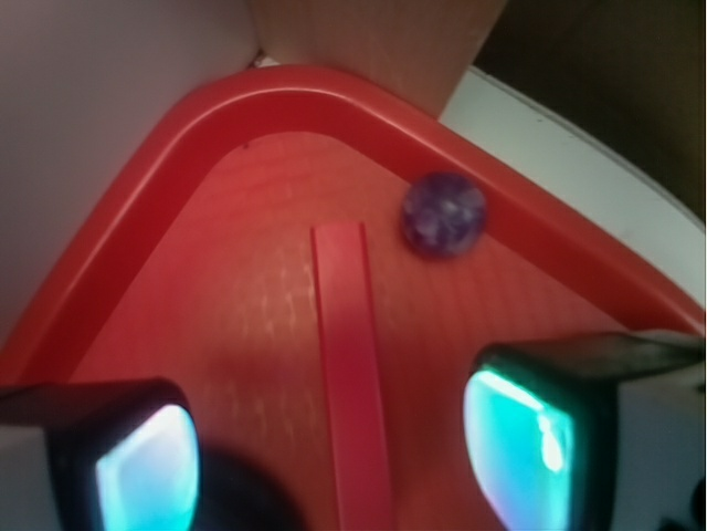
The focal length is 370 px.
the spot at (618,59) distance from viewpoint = 0.125 metres
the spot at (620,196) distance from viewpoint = 0.139 metres
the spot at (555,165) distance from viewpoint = 0.140 metres
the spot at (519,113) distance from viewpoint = 0.142 metres
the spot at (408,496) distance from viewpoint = 0.120 metres
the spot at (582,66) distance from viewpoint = 0.136 metres
